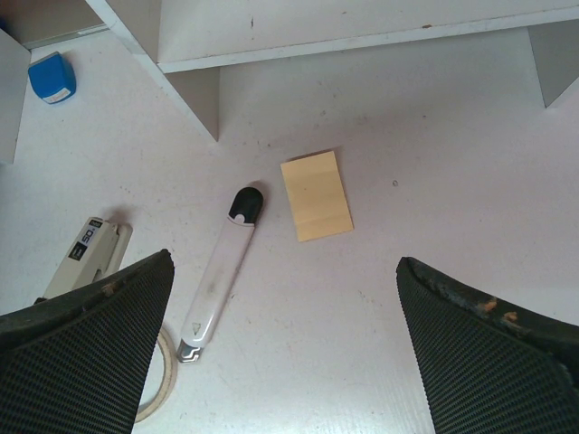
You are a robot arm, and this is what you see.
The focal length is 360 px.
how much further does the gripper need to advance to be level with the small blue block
approx. 298 mm
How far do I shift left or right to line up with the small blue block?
left by 269 mm
